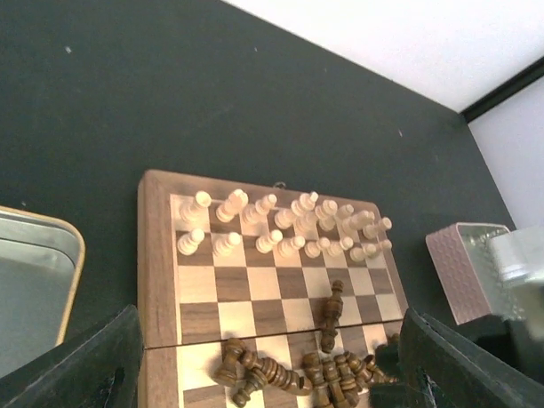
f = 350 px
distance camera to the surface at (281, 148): 43.1 centimeters
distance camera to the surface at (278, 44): 53.8 centimeters
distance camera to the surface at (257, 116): 43.4 centimeters
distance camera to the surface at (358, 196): 47.3 centimeters
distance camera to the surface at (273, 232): 30.2 centimeters
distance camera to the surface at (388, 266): 40.5 centimeters
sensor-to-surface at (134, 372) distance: 9.1 centimeters
